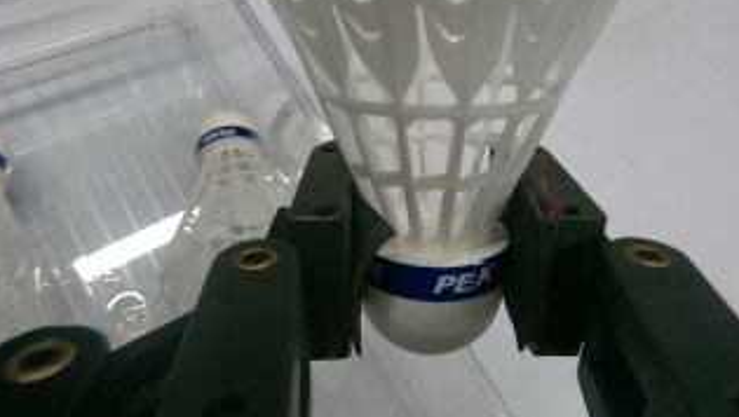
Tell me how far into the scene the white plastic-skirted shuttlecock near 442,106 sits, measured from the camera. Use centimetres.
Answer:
6.9
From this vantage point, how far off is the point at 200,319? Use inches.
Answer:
2.6
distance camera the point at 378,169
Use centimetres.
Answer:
8.0
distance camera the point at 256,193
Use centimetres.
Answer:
18.9
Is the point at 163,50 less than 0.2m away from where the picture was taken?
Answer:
No.
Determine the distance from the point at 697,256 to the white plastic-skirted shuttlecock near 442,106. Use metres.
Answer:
0.241
